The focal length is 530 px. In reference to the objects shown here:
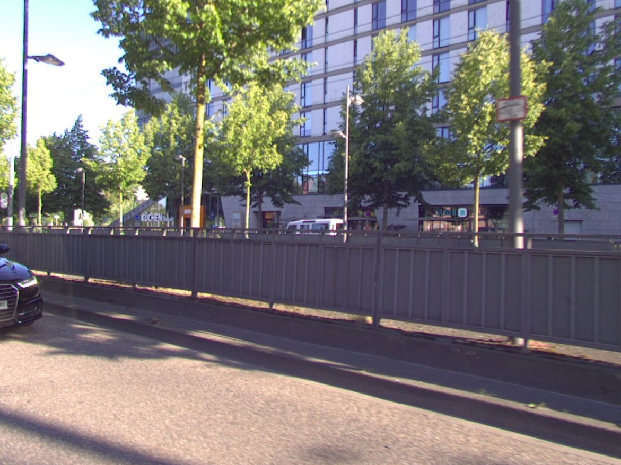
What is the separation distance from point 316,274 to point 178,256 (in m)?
2.38

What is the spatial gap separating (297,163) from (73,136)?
32.8 meters

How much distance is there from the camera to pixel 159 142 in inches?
1678

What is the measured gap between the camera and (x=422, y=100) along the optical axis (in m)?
32.5

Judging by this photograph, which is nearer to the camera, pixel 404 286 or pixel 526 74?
pixel 526 74

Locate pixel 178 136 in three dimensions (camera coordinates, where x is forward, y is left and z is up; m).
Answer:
(41.85, 10.67, 7.57)

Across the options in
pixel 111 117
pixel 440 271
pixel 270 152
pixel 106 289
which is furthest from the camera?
pixel 111 117

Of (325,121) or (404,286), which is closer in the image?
(404,286)

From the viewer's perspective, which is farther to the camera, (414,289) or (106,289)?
(106,289)

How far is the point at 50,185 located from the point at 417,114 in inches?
1004

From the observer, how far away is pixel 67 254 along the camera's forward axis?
9.20 metres

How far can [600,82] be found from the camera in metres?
24.3

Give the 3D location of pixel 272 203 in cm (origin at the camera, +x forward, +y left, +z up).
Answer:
(5525, 398, 298)

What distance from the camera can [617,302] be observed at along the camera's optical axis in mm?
4181

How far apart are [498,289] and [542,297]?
34 cm

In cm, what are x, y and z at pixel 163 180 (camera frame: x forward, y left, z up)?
(4283, 1222, 420)

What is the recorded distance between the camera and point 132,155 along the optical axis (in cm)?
2819

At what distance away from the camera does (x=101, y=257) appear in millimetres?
8550

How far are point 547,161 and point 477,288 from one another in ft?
79.4

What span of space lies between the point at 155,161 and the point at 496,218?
26.9 metres

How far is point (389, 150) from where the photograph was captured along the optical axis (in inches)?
1164

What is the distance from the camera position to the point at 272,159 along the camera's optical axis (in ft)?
78.2

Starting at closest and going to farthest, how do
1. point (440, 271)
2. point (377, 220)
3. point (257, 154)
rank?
point (440, 271) → point (257, 154) → point (377, 220)
